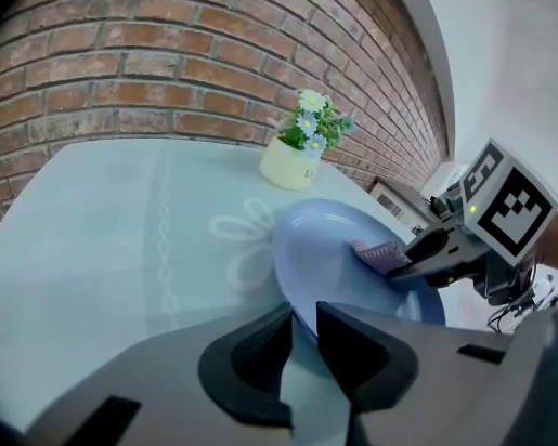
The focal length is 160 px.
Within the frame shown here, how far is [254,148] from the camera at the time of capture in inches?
17.08

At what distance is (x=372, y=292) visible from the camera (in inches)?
6.36

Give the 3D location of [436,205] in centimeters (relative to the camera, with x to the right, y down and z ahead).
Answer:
(115.6, -13.9, 88.7)

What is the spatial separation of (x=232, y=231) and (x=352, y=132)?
2.096ft

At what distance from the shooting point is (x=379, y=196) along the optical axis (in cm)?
91.9

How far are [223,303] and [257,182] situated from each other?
21.4 centimetres

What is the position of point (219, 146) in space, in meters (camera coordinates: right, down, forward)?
(-0.144, -0.180, 0.365)

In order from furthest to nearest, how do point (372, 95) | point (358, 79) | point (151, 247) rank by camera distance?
point (372, 95)
point (358, 79)
point (151, 247)

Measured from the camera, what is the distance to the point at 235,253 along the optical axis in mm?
161

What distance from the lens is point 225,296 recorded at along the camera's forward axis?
4.98 inches

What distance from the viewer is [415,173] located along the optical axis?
4.149ft

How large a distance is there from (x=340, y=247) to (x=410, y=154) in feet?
4.14

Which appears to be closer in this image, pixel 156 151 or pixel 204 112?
pixel 156 151

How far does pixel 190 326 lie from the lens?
10.1 centimetres

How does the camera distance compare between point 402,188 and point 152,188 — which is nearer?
point 152,188

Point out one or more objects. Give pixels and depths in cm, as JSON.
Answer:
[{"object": "scrubber", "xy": [378, 256], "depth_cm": 17.1}]

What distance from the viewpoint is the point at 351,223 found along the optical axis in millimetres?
252

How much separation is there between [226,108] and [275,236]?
0.36 metres
